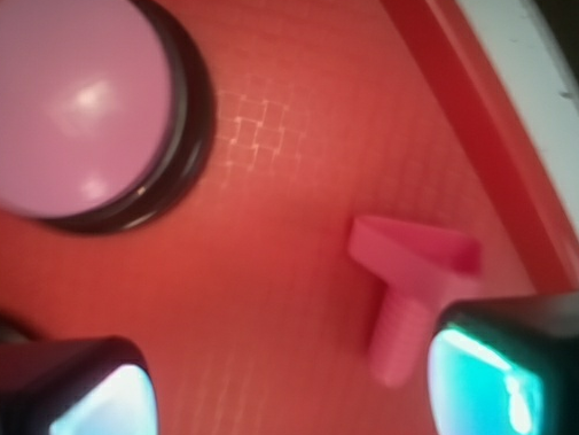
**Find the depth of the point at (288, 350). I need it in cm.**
14.5 cm

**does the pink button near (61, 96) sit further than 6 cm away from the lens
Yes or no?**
Yes

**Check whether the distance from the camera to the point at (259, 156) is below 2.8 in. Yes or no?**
No

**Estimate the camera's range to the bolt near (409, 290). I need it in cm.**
10.7 cm

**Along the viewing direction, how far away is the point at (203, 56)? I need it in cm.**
13.2 cm

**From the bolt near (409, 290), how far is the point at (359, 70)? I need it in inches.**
3.1 in

